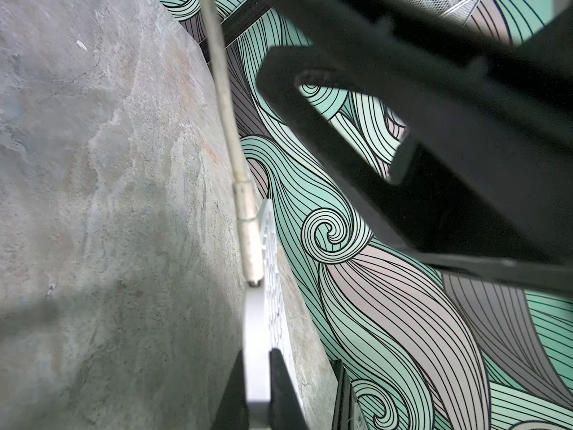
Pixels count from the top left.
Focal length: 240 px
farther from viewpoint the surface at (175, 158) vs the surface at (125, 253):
the surface at (175, 158)
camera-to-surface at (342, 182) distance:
8.3 cm
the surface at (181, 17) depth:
50.8 cm
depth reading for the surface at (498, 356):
45.3 cm
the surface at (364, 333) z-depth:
50.3 cm
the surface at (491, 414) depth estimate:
45.1 cm
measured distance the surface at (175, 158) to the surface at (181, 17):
42.9 cm
